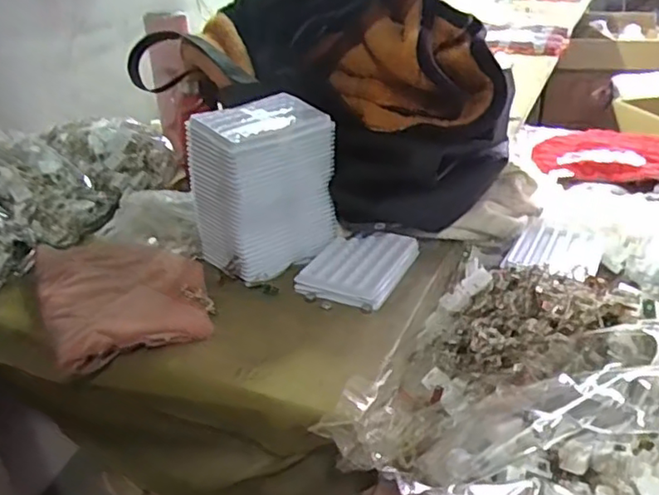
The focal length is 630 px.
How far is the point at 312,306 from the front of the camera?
24.16 inches

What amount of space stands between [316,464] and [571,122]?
2.502 metres

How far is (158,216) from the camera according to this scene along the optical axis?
0.698 metres

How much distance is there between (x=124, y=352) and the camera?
550mm

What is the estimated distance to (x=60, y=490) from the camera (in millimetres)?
1093

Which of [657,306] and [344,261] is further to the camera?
[344,261]

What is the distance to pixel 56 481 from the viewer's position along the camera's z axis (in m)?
1.084

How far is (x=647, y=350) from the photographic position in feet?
1.709

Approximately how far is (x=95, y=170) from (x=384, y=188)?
1.211 feet

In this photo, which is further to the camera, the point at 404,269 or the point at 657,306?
the point at 404,269

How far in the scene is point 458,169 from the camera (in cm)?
68.2

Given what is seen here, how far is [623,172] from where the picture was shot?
94.9cm

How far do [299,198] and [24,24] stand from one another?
0.447 meters

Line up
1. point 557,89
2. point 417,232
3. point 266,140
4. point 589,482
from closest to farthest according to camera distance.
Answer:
point 589,482 → point 266,140 → point 417,232 → point 557,89

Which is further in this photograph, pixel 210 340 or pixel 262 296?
pixel 262 296

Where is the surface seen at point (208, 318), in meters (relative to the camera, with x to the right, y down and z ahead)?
(-0.113, 0.067, 0.592)

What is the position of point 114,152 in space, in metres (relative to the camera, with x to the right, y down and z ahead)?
(-0.280, -0.123, 0.820)

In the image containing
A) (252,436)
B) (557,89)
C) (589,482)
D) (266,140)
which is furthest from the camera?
(557,89)

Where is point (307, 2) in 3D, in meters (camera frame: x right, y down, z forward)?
(-0.025, -0.280, 0.723)

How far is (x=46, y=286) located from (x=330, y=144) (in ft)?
1.051

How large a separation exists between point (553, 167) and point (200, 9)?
723 millimetres

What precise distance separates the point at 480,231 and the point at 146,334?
0.386 m

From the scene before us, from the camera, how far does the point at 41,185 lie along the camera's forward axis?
2.442ft
